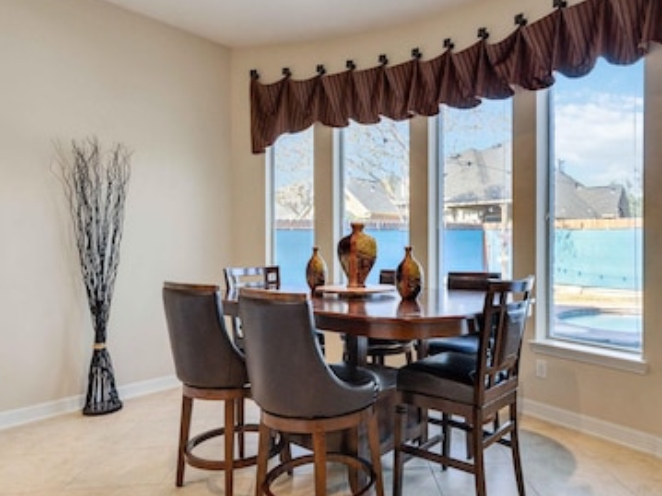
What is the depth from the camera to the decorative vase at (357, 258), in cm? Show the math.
Edge pixels: (356, 222), (356, 287)
Actual size parallel to the image plane ≈ 34.9 cm
Apparent size = 287 − 222 = 65 px
Focal length ≈ 490 px
Depth = focal length × actual size ÷ apparent size = 490 × 34.9 ÷ 65 = 263.1 cm
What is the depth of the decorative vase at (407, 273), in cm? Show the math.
Edge pixels: (409, 245), (409, 301)
Actual size parallel to the image plane ≈ 26.7 cm
Apparent size = 301 − 245 = 56 px
Depth = focal length × actual size ÷ apparent size = 490 × 26.7 ÷ 56 = 233.6 cm
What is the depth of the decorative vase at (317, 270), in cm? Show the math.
Edge pixels: (313, 246), (315, 293)
Actual size parallel to the image plane ≈ 26.6 cm
Apparent size = √((315 − 313)² + (293 − 246)²) = 47 px
Depth = focal length × actual size ÷ apparent size = 490 × 26.6 ÷ 47 = 277.3 cm
